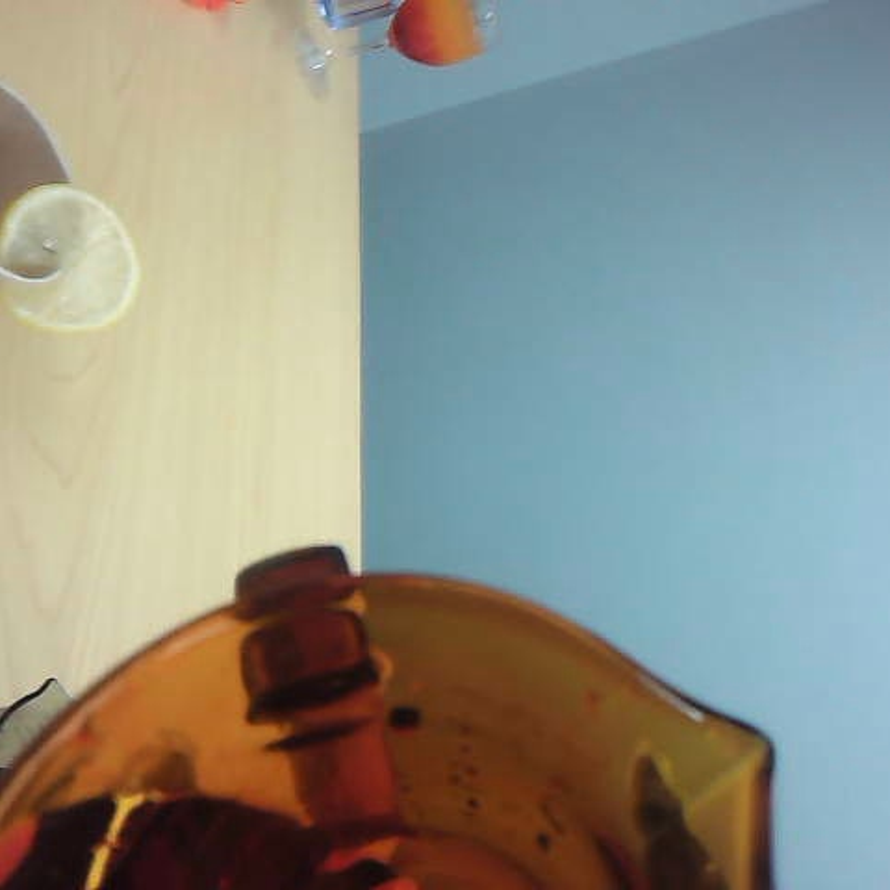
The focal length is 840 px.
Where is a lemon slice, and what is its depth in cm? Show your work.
Pixel: (58, 230)
Endpoints: (65, 184), (65, 330)
Span in pixels = 330 - 184 = 146 px
Real span ≈ 5.6 cm
Distance = focal length × real span / span in pixels = 840 × 5.6 / 146 = 32.2 cm
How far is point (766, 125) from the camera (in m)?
2.07
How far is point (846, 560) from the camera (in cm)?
156.5
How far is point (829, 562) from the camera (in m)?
1.57
